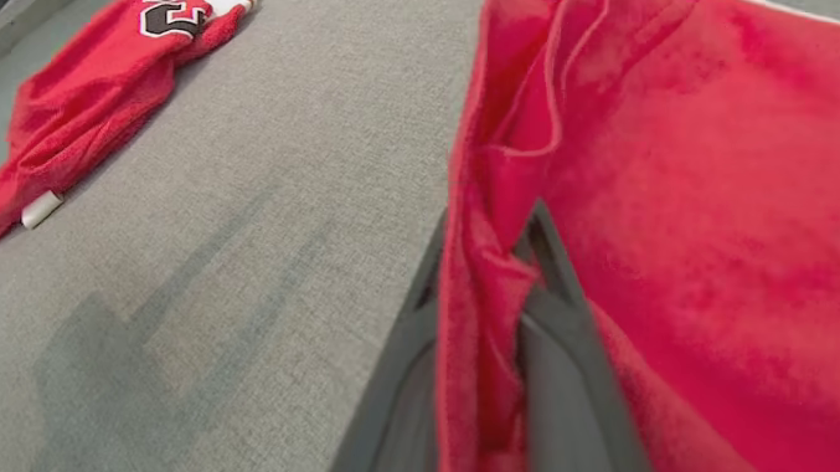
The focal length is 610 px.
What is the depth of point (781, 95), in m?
0.138
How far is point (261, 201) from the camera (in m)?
0.274
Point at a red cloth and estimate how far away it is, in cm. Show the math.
Position in the image: (87, 101)
Endpoints: (47, 65), (121, 145)
Size in pixels = √((121 − 47)² + (145 − 65)²) = 109 px
True size ≈ 7.0 cm
Depth = focal length × true size / size in pixels = 610 × 7.0 / 109 = 39.2 cm
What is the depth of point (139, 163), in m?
0.355
